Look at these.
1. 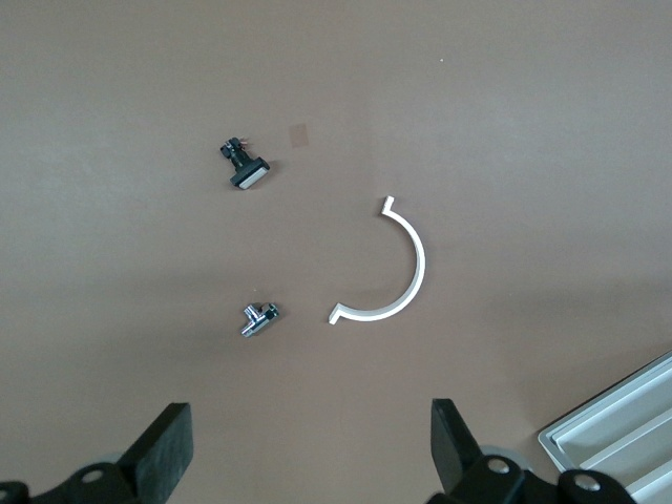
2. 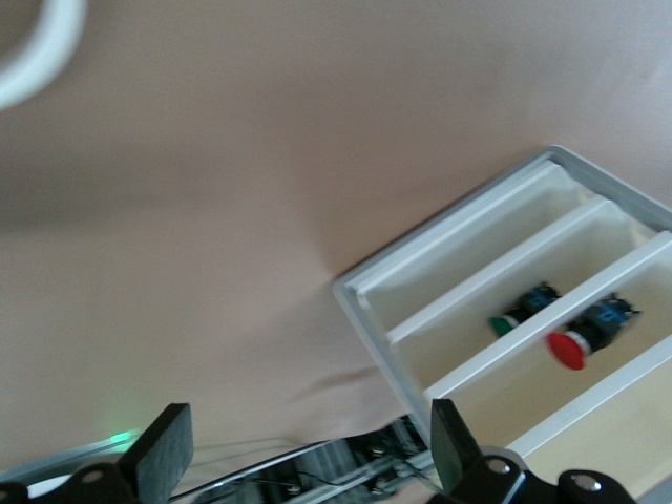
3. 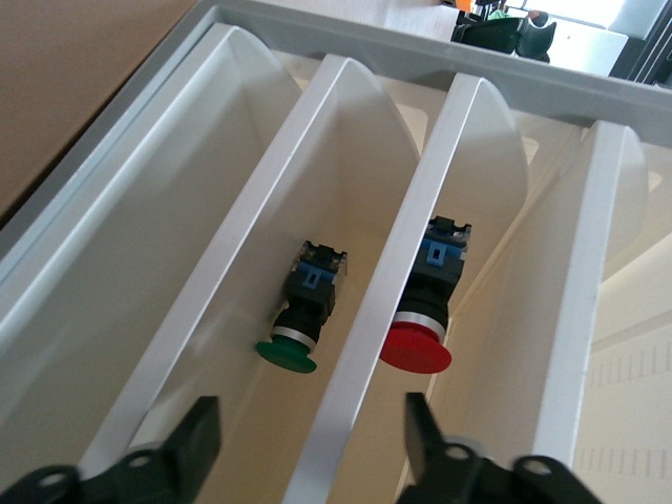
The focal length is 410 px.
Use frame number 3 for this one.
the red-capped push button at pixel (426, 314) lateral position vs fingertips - 2 inches right.
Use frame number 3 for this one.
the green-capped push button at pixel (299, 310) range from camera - 10 inches.
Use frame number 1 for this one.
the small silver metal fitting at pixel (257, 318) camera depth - 22 inches.
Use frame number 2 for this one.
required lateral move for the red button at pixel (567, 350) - Right.
